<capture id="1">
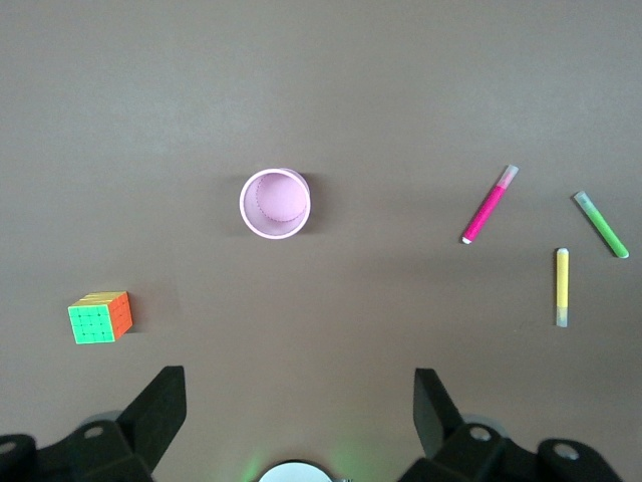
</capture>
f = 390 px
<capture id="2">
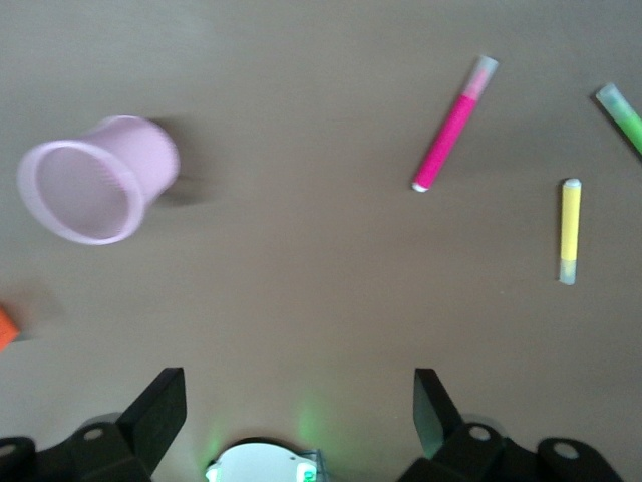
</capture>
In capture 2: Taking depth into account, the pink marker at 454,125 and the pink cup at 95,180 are 35 cm apart.
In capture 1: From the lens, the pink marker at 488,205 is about 59 cm away.
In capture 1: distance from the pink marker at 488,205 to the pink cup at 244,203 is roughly 37 cm
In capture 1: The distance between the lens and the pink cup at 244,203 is 50 cm.
